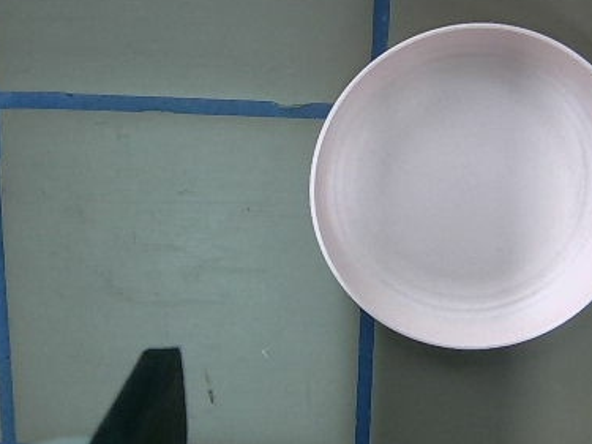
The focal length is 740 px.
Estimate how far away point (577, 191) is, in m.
0.46
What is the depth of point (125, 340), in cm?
48.3
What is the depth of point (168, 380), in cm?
13.2
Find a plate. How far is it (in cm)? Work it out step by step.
Pixel: (475, 174)
Opposite edges: (475, 24), (475, 348)
Size in the image = 348 − 24 = 324 px
True size ≈ 19.6 cm
Depth = focal length × true size ÷ size in the image = 740 × 19.6 ÷ 324 = 44.8 cm
